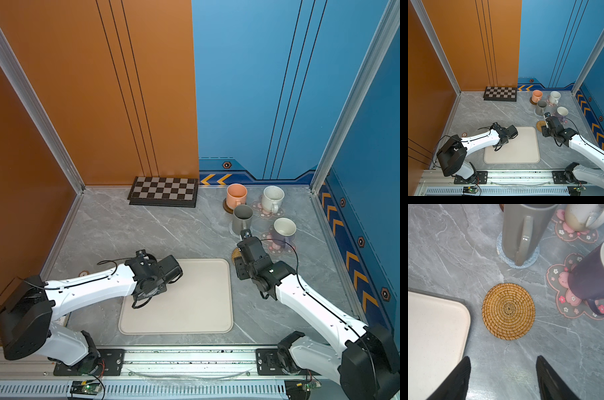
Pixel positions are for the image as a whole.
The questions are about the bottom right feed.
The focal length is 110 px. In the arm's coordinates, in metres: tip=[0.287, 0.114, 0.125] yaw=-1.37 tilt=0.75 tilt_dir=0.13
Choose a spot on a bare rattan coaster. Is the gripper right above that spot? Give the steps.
Bare rattan coaster: pixel (508, 312)
Where the gripper would land: (498, 345)
Gap right in the image ≈ 0.020 m
Gap up in the image ≈ 0.059 m
Image right, in the arm's axes = (cos(yaw), sin(yaw)) = (cos(-1.37), sin(-1.37)) = (0.199, -0.980)
Image up, in the arm's axes = (-sin(yaw), cos(yaw)) = (0.980, 0.199)
Move = gap right × image right + gap up × image up = 0.020 × (0.199, -0.980) + 0.059 × (0.980, 0.199) = (0.062, -0.008) m
New position = tip + move = (0.287, 0.114) + (0.062, -0.008) = (0.349, 0.106) m
Distance to move = √(0.062² + (-0.008)²) = 0.063 m
Lined up (within 0.02 m)? 0.063 ≥ 0.02, so no
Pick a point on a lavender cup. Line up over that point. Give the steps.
Lavender cup: pixel (596, 278)
Where the gripper would land: (498, 345)
Gap right in the image ≈ 0.160 m
Gap up in the image ≈ 0.101 m
Image right, in the arm's axes = (cos(yaw), sin(yaw)) = (cos(-1.37), sin(-1.37)) = (0.199, -0.980)
Image up, in the arm's axes = (-sin(yaw), cos(yaw)) = (0.980, 0.199)
Move = gap right × image right + gap up × image up = 0.160 × (0.199, -0.980) + 0.101 × (0.980, 0.199) = (0.131, -0.137) m
New position = tip + move = (0.287, 0.114) + (0.131, -0.137) = (0.418, -0.023) m
Distance to move = √(0.131² + (-0.137)²) = 0.190 m
Lined up to begin with (within 0.02 m)? 0.190 ≥ 0.02, so no
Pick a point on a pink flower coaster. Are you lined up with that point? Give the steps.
Pink flower coaster: pixel (559, 283)
Where the gripper would land: (498, 345)
Gap right in the image ≈ 0.137 m
Gap up in the image ≈ 0.121 m
Image right, in the arm's axes = (cos(yaw), sin(yaw)) = (cos(-1.37), sin(-1.37)) = (0.199, -0.980)
Image up, in the arm's axes = (-sin(yaw), cos(yaw)) = (0.980, 0.199)
Move = gap right × image right + gap up × image up = 0.137 × (0.199, -0.980) + 0.121 × (0.980, 0.199) = (0.146, -0.110) m
New position = tip + move = (0.287, 0.114) + (0.146, -0.110) = (0.433, 0.004) m
Distance to move = √(0.146² + (-0.110)²) = 0.183 m
Lined up (within 0.02 m)? 0.183 ≥ 0.02, so no
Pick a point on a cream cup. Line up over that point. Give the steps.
Cream cup: pixel (579, 217)
Where the gripper would land: (498, 345)
Gap right in the image ≈ 0.188 m
Gap up in the image ≈ 0.264 m
Image right, in the arm's axes = (cos(yaw), sin(yaw)) = (cos(-1.37), sin(-1.37)) = (0.199, -0.980)
Image up, in the arm's axes = (-sin(yaw), cos(yaw)) = (0.980, 0.199)
Move = gap right × image right + gap up × image up = 0.188 × (0.199, -0.980) + 0.264 × (0.980, 0.199) = (0.296, -0.132) m
New position = tip + move = (0.287, 0.114) + (0.296, -0.132) = (0.583, -0.018) m
Distance to move = √(0.296² + (-0.132)²) = 0.324 m
Lined up to begin with (within 0.02 m)? 0.324 ≥ 0.02, so no
